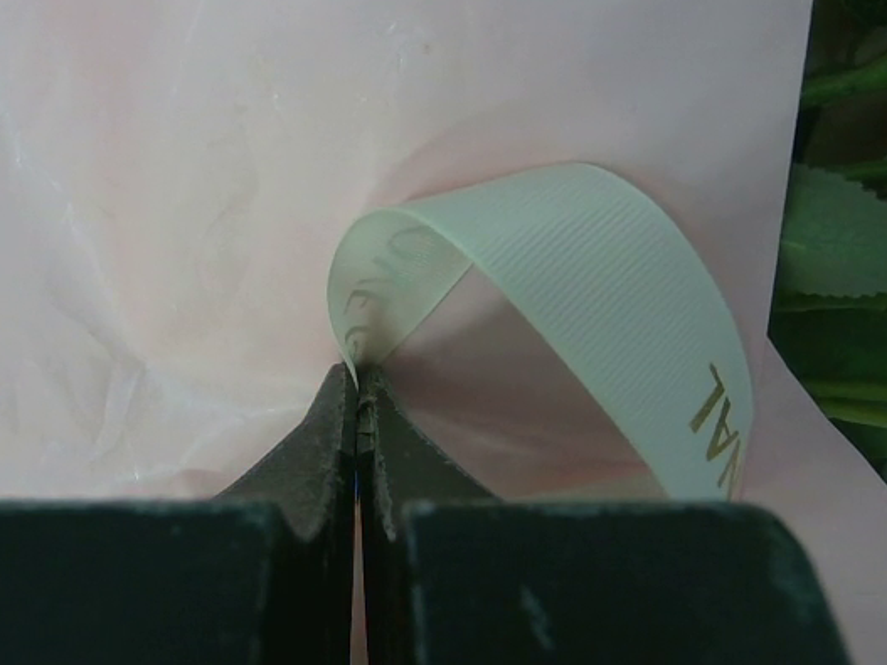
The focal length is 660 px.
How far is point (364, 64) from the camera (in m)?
0.127
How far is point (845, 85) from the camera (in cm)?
10.3
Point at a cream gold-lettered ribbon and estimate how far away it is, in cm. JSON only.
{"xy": [598, 268], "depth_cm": 10.9}
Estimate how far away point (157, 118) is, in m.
0.138
